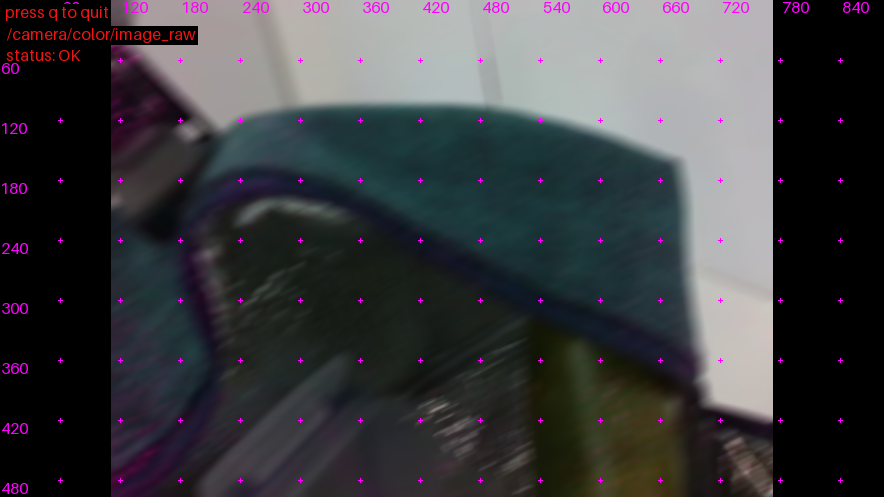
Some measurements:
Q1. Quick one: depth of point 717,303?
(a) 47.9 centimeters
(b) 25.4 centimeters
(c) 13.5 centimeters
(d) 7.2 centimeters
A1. a

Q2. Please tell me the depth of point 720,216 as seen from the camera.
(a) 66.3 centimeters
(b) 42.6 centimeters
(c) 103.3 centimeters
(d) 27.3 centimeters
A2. b

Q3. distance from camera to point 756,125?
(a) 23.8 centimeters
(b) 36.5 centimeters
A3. b

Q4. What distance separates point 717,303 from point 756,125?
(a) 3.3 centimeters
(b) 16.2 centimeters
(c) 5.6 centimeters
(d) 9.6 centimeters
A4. b

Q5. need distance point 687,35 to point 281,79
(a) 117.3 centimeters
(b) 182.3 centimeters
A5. a

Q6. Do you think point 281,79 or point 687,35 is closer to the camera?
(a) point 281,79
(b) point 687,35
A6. b

